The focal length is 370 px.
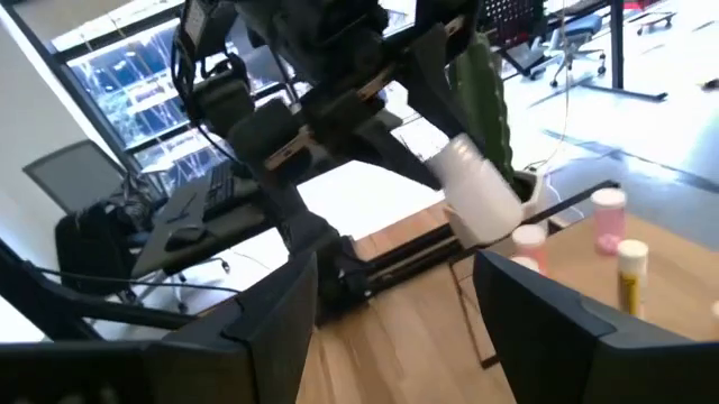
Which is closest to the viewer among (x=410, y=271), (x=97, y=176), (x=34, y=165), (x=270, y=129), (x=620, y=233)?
(x=270, y=129)

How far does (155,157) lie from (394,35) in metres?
3.675

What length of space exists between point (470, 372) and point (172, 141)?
3.509 meters

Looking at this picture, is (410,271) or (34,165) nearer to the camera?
(410,271)

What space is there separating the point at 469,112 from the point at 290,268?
1.377 ft

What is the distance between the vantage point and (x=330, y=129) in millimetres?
229

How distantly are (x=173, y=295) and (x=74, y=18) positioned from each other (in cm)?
228.6

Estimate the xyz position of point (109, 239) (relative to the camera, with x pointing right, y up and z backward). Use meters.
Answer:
(-1.374, -0.203, -1.929)

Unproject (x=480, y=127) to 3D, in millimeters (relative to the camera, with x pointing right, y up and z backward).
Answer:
(145, 95, -466)

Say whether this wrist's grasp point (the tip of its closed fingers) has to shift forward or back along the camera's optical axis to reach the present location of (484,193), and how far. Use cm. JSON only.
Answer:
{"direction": "forward", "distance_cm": 12.0}

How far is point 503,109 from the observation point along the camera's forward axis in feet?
1.540

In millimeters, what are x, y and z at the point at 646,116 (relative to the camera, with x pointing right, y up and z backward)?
(1833, 561, -2368)

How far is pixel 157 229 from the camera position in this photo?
42.48 inches

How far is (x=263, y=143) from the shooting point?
235mm

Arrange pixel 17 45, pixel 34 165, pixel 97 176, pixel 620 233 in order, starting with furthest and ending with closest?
pixel 17 45 > pixel 97 176 > pixel 34 165 > pixel 620 233

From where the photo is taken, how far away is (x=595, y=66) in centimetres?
313.0

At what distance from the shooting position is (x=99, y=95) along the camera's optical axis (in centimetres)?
303.7

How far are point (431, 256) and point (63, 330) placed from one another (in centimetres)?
56.5

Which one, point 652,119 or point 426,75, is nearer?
point 426,75

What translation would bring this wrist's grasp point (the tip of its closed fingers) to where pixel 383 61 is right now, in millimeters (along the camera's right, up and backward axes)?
(0, 110, -129)

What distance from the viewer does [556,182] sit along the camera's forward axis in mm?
2128

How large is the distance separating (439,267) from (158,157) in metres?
3.431

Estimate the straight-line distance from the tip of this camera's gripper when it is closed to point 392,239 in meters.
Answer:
0.643

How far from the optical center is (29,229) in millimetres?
2918

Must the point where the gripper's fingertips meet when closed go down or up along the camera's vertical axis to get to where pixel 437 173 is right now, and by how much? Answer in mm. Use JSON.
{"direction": "up", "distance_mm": 37}

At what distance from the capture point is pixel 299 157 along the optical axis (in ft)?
0.812

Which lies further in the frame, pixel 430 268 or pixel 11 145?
pixel 11 145
